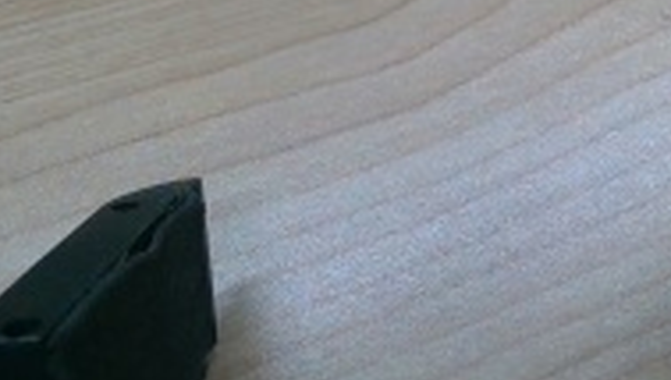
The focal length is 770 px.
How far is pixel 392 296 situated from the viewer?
4.30 inches

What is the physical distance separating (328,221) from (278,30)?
37 millimetres

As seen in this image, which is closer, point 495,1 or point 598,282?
point 598,282

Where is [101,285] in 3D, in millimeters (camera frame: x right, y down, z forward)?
(-20, 8, 70)

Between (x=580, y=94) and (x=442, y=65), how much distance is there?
0.023 meters

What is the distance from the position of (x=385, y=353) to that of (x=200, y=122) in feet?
0.157

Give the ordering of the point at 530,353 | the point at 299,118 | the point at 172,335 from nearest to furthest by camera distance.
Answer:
1. the point at 172,335
2. the point at 530,353
3. the point at 299,118

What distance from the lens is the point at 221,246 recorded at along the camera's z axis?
0.116 meters

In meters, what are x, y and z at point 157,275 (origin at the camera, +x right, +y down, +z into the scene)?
(-0.017, 0.008, 0.079)

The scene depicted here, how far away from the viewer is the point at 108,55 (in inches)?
5.26

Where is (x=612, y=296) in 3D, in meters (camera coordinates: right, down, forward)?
(0.039, 0.015, 0.106)

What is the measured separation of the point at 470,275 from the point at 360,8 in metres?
0.052

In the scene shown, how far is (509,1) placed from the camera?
131 millimetres

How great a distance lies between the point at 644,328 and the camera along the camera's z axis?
10.3 centimetres

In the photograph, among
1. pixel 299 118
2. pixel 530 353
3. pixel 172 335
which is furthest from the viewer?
pixel 299 118

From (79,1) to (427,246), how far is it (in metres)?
0.076

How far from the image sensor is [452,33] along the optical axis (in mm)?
130

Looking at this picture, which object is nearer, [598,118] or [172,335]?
[172,335]

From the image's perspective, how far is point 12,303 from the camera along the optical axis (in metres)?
0.069

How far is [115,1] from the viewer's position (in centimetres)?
13.9

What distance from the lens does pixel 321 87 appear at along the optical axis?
127mm

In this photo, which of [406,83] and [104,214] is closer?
[104,214]

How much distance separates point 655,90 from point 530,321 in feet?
0.148
